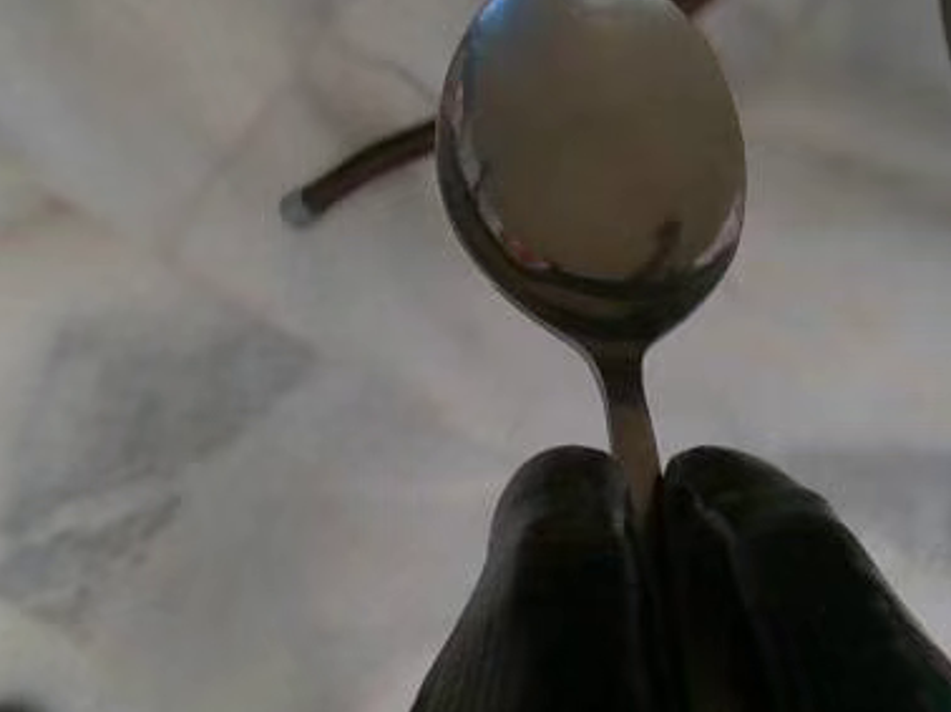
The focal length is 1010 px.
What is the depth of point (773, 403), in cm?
68.9
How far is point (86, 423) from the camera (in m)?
0.69
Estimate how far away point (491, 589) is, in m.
0.07
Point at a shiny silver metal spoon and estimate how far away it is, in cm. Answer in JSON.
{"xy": [589, 139], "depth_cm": 11.6}
